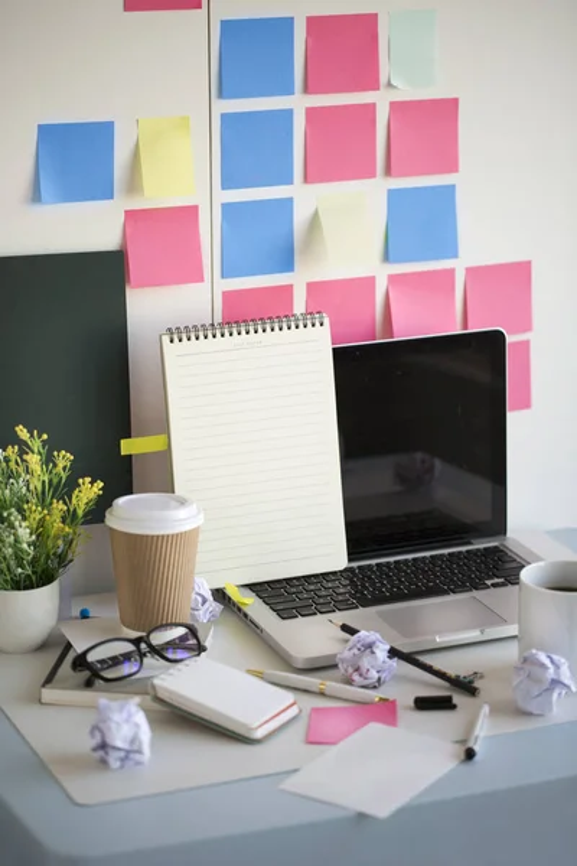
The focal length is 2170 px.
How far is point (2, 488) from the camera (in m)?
1.81
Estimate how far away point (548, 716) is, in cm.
169.0
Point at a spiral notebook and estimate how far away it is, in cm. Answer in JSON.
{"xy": [258, 446], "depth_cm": 192.2}
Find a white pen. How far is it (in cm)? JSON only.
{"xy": [319, 686], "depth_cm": 172.2}
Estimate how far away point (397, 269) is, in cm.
202.4
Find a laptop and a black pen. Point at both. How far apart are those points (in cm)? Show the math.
Laptop: at (411, 507), depth ≈ 201.5 cm
Black pen: at (419, 663), depth ≈ 175.1 cm
Difference in the image plane ≈ 11.7 cm
Depth difference = 201.5 − 175.1 = 26.4 cm
Straight-line distance = √(difference in the image plane² + depth difference²) = √(11.7² + 26.4²) = 28.9 cm
